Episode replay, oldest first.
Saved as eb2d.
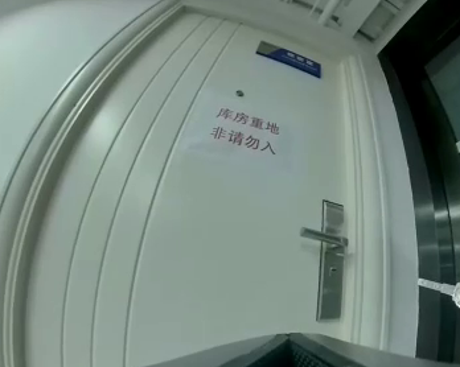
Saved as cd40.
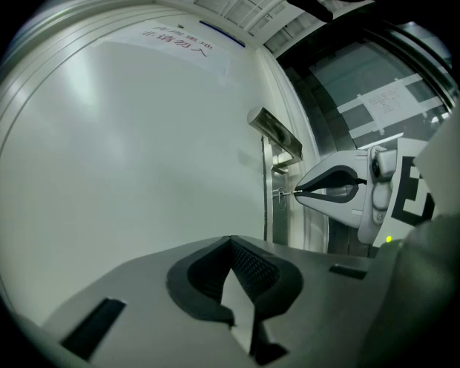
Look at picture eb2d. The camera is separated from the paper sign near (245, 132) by 59.7 centimeters.
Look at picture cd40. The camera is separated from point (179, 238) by 10.3 centimeters.
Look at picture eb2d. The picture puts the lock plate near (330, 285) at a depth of 40.1 centimeters.
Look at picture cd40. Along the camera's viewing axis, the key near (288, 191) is 21.3 centimeters out.
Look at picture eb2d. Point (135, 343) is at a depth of 33.6 centimeters.
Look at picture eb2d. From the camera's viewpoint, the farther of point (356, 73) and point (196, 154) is point (356, 73).
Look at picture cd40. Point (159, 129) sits 10.9 centimeters from the camera.
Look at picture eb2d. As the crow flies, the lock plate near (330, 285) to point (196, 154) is 48.2 centimeters.
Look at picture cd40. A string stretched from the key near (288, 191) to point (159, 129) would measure 24.0 centimeters.
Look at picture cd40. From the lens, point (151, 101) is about 10.5 centimeters away.
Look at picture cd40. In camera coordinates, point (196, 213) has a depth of 11.9 centimeters.
